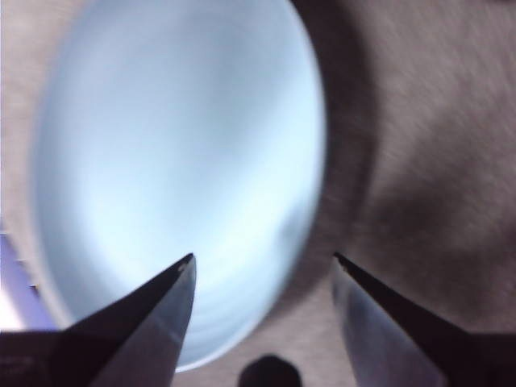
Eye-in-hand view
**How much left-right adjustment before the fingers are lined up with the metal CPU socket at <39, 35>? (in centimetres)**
no metal CPU socket in view

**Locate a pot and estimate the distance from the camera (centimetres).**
not in the image

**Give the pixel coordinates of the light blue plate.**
<176, 162>

